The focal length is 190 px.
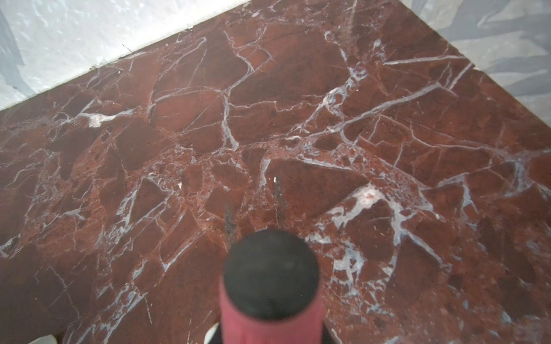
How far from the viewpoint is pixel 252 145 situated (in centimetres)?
21.4

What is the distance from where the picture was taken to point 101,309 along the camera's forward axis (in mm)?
175

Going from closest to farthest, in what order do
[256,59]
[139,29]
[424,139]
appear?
[424,139] → [256,59] → [139,29]

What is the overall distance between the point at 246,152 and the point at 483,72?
26.3 cm

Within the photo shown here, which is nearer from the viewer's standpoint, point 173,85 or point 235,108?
point 235,108

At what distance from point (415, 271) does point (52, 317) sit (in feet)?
1.05

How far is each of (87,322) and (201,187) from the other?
0.15 meters

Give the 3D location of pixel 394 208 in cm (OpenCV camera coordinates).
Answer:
(11.1, 2.9, 17.1)

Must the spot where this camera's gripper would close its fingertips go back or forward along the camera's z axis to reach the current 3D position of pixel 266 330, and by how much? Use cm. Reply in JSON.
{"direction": "back", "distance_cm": 3.2}

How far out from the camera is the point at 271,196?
19.0 cm

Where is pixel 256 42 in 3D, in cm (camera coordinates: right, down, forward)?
(-1.7, -17.2, 27.1)

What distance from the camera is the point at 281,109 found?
225 mm

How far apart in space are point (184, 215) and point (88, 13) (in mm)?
326

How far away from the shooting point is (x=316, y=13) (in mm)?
275

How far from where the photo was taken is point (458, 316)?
0.14m

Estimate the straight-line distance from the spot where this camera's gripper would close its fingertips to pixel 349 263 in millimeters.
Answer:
97

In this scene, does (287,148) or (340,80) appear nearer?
(287,148)

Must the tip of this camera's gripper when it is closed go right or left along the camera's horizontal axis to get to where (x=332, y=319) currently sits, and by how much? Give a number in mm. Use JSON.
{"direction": "right", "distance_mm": 51}

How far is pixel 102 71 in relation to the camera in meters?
0.30

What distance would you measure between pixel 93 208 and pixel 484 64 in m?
0.50

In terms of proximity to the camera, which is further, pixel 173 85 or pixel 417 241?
pixel 173 85

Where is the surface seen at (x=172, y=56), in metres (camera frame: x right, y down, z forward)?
(-0.141, -0.162, 0.287)

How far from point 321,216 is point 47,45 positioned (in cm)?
45.6

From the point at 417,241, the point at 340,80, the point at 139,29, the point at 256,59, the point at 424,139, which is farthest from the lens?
the point at 139,29

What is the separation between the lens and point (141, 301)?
173 mm

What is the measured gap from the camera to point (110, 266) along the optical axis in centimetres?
18.9

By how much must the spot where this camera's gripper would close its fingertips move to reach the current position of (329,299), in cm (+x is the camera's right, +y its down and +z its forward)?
(4.9, 4.4, 5.9)
